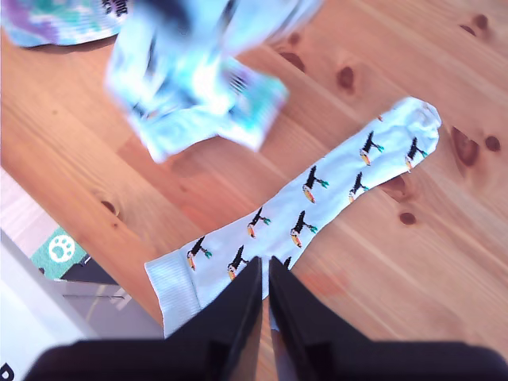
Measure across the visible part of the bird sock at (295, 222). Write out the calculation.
Real size ≈ 29.2 cm
Edge pixels: (161, 308), (438, 131)
Size in the image = √((438 − 161)² + (308 − 131)²) = 329 px
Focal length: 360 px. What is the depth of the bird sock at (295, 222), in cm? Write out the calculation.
Distance from the camera = focal length × real size / size in the image = 360 × 29.2 / 329 = 32.0 cm
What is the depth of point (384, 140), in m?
0.322
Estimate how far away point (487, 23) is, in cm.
36.4
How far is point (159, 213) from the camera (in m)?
0.342
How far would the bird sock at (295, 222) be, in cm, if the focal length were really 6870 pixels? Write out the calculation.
Distance from the camera = focal length × real size / size in the image = 6870 × 29.2 / 329 = 609.7 cm
